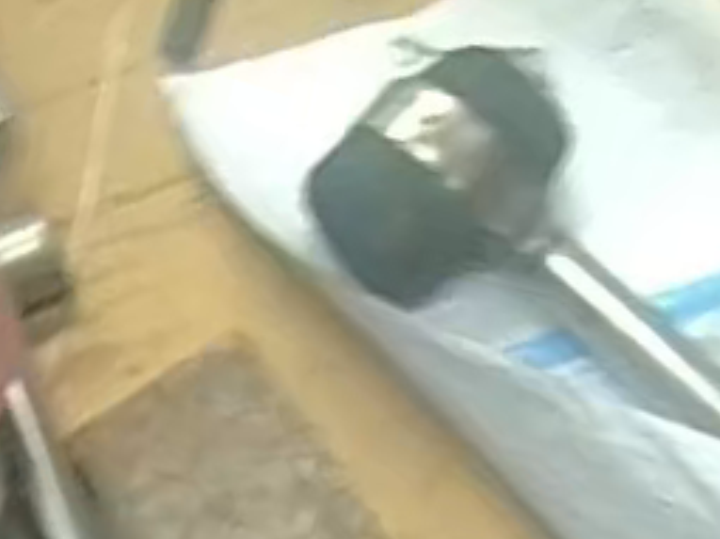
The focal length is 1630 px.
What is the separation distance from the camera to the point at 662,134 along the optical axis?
1.987 ft

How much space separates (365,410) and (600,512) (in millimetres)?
111

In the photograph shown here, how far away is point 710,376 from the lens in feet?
1.881

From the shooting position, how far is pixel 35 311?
570 mm

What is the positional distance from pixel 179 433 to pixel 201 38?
16.4cm

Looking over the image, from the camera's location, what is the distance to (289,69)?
2.058ft

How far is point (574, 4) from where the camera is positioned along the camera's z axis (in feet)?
1.997

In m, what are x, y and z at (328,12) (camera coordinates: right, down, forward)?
(-0.012, -0.102, 0.643)

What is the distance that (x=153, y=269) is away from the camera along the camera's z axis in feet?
2.002

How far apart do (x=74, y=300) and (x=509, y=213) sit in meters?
0.163

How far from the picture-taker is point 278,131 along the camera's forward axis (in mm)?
612

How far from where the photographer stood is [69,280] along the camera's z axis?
598mm

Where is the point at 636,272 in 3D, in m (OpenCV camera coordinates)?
(0.100, 0.001, 0.607)

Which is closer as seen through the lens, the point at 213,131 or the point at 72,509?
the point at 72,509

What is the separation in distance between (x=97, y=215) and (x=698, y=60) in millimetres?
229

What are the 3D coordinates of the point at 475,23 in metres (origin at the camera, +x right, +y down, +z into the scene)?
(0.045, -0.095, 0.632)

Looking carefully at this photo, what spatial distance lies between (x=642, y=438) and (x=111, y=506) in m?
0.177

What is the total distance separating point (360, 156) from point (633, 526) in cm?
15.3

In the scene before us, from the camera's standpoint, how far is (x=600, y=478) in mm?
507

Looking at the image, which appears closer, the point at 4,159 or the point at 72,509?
the point at 72,509
